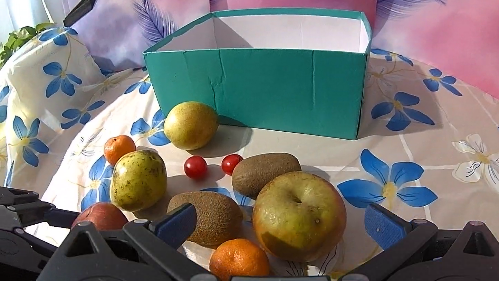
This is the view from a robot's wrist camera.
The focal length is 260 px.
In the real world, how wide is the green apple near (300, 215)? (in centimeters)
6.7 centimeters.
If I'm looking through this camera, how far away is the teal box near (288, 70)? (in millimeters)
256 millimeters.
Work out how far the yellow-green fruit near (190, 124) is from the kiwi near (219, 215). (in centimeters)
12.1 centimeters.
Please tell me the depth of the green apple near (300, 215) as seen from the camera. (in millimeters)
164 millimeters.
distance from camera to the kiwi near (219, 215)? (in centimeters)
19.2 centimeters.
